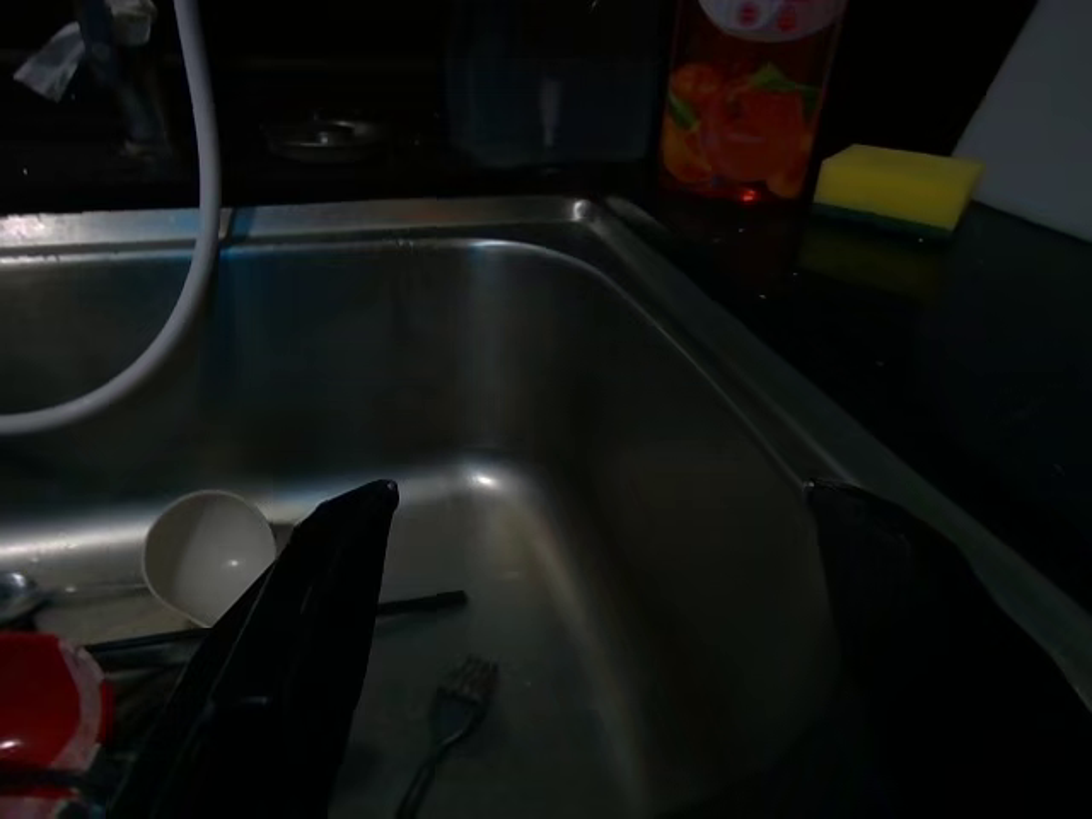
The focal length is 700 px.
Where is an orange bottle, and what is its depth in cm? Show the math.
Location: (753, 58)
Edge pixels: (670, 84), (820, 105)
Size in the image = √((820 - 670)² + (105 - 84)²) = 151 px
True size ≈ 8.0 cm
Depth = focal length · true size / size in the image = 700 · 8.0 / 151 = 37.1 cm
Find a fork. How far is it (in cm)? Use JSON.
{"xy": [464, 691], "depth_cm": 36.8}
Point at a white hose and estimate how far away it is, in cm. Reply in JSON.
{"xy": [74, 410], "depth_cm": 36.6}
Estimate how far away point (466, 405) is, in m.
0.467
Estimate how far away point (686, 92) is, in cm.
37.8
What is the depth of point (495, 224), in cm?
42.9
